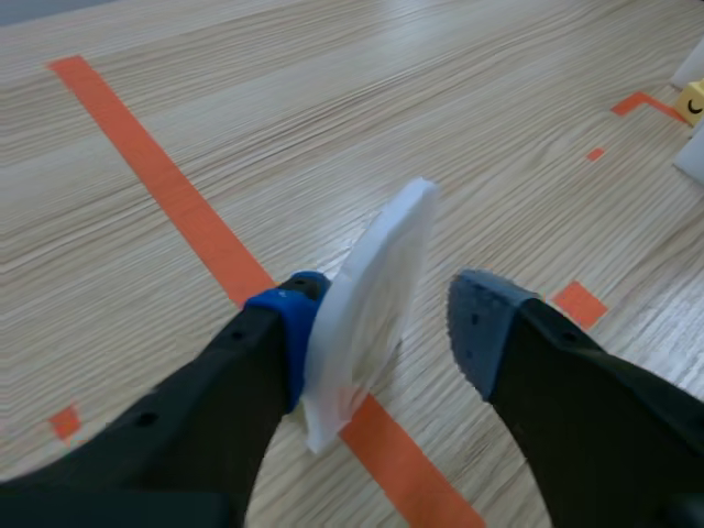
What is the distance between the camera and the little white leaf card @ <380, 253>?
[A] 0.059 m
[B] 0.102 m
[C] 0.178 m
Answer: [B] 0.102 m
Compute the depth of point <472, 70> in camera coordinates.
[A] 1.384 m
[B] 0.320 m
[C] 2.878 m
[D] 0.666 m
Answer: [B] 0.320 m
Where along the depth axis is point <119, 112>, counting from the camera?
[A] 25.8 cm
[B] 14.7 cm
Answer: [A] 25.8 cm
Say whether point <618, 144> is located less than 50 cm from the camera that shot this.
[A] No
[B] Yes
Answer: [B] Yes
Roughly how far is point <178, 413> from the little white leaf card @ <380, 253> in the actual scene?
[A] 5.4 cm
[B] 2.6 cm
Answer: [A] 5.4 cm
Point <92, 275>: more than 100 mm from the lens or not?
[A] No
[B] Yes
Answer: [B] Yes
